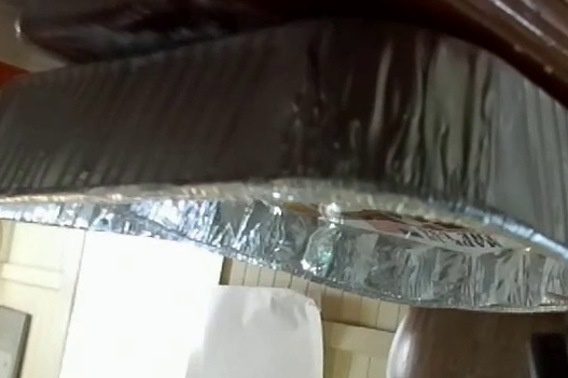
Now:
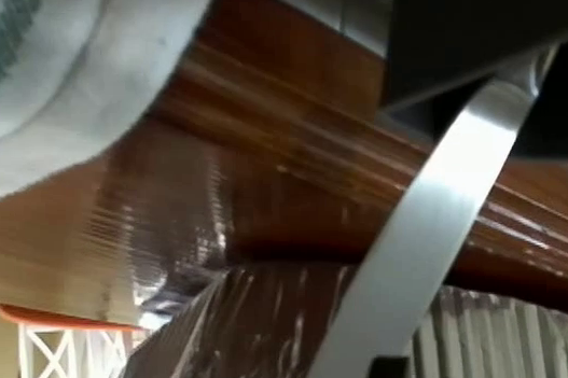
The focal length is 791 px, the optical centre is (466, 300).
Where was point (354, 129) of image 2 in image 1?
out of view
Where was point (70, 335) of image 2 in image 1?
hidden
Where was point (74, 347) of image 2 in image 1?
hidden
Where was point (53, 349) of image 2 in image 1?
hidden
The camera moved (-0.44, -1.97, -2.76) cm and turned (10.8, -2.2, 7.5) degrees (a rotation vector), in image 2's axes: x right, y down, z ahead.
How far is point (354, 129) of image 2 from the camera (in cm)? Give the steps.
In image 1: out of view, so can't triangulate
Depth ≈ 20.8 cm
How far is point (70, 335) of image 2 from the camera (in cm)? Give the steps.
In image 1: hidden, so can't triangulate
Depth ≈ 345.0 cm
